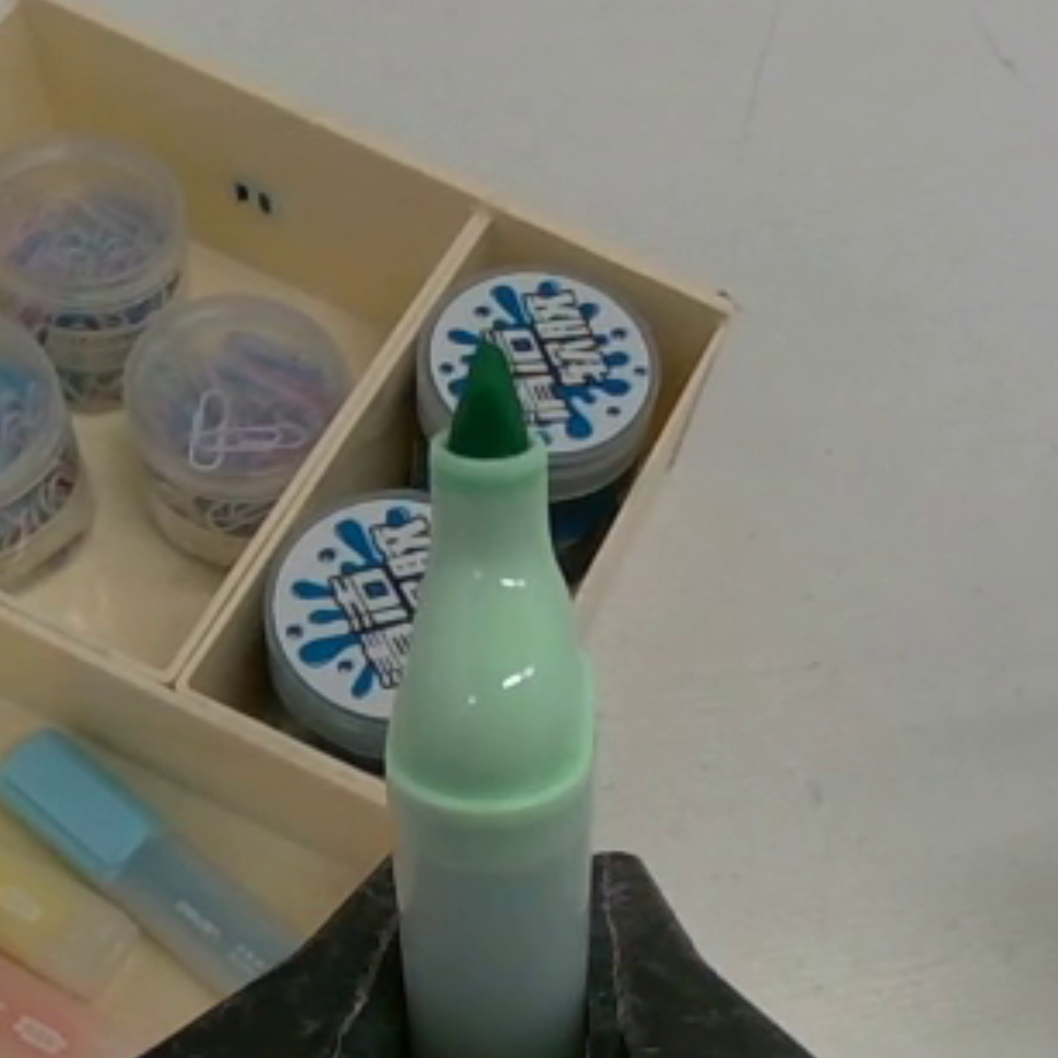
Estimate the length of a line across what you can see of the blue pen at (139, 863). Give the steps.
True size: about 2.1 cm
Edges: (112, 895), (169, 830)
Size in the image = sqrt((169 - 112)^2 + (895 - 830)^2) = 86 px
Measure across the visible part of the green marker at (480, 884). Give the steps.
True size: about 1.4 cm
Edges: (397, 882), (586, 888)
Size in the image = sqrt((586 - 397)^2 + (888 - 882)^2) = 189 px
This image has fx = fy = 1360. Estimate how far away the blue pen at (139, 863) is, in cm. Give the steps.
Depth = focal length * true size / size in the image = 1360 * 2.1 / 86 = 33.2 cm
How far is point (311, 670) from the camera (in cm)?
31.0
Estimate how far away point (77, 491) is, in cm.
37.2
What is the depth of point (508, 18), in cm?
49.9
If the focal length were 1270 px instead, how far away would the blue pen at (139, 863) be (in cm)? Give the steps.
Depth = focal length * true size / size in the image = 1270 * 2.1 / 86 = 31.0 cm
